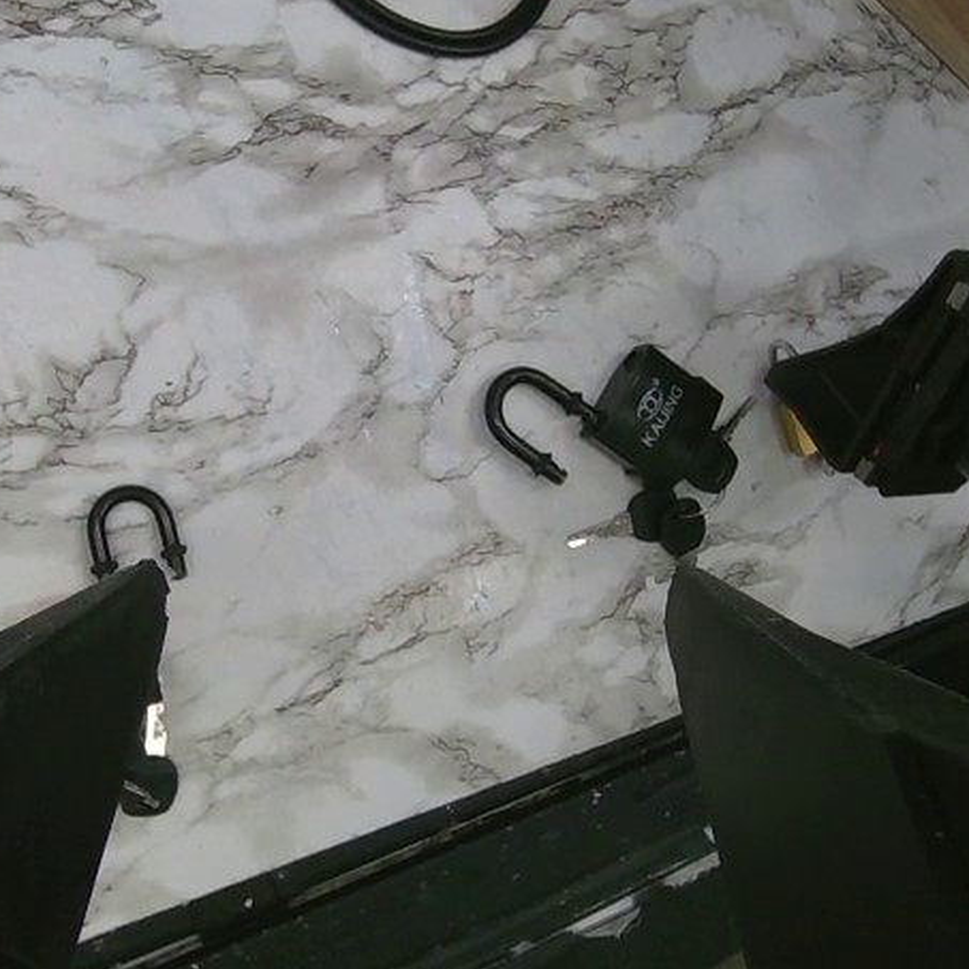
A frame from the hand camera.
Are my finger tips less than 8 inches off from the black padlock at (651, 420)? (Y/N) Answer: N
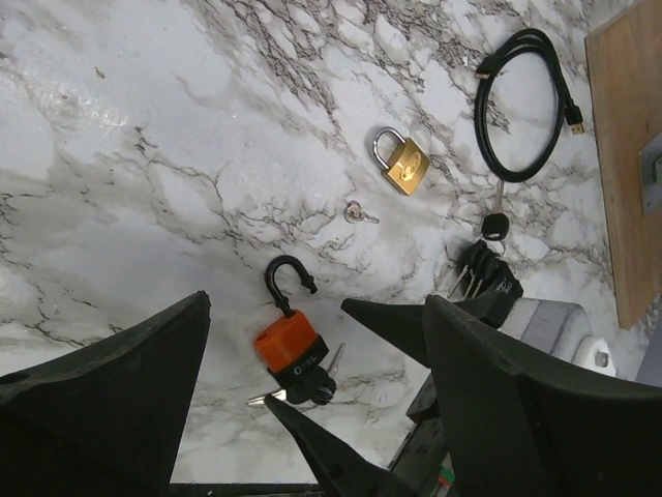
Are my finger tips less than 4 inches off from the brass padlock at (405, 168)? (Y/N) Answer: N
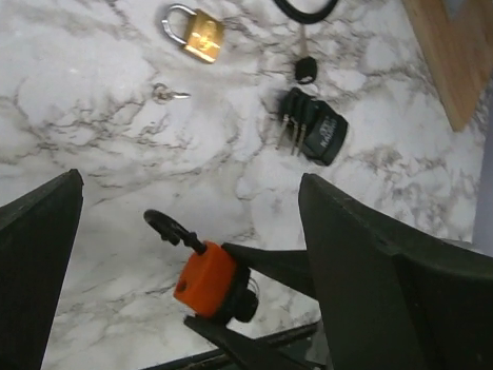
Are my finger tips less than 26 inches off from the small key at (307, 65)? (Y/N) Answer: Y
